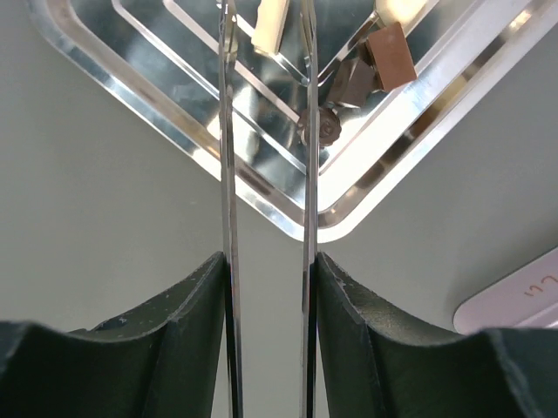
Question: To centre the silver tray seen at [384, 174], which direction would be productive to pan, right or left?
Answer: Right.

Question: If a hand at the photo's centre reaches for the silver tray seen at [384, 174], does it go right or left?
Answer: Right.

Question: Taking x to grow rightward, would the offset dx = x_centre - x_object for the chocolate seen at [390, 57] be negative or positive?
Answer: Negative.

